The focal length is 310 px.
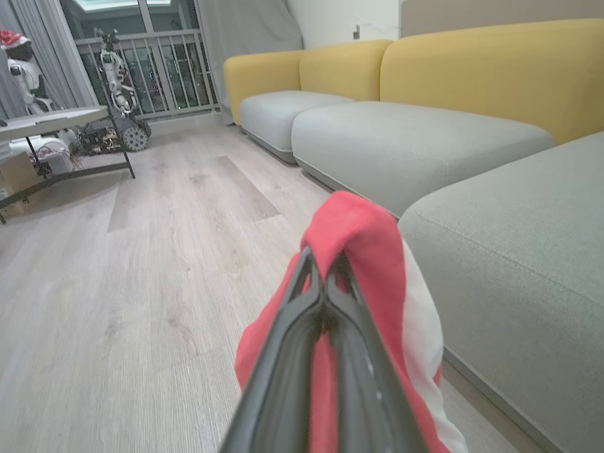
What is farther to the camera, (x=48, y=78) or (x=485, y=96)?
(x=48, y=78)

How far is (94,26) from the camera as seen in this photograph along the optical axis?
3085 mm

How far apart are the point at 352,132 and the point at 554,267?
96.8 centimetres

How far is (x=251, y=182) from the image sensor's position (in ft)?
5.99

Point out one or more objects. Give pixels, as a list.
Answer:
- red cloth (359,233)

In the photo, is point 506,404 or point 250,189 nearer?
point 506,404

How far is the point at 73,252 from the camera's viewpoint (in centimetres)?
134.3

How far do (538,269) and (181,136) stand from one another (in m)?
3.44

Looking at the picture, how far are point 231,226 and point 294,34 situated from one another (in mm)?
2895

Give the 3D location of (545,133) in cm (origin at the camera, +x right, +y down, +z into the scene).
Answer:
(84.9, -32.7, 97.2)

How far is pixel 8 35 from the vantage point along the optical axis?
2335 millimetres

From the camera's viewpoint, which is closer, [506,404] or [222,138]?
[506,404]

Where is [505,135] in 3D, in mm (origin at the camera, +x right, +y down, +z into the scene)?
(657, -295, 922)

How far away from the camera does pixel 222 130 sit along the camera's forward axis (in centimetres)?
329.7

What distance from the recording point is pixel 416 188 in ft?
2.95

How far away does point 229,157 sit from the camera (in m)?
2.35

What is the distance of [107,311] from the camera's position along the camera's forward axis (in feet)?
3.23

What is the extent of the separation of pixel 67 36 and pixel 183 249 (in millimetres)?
2893
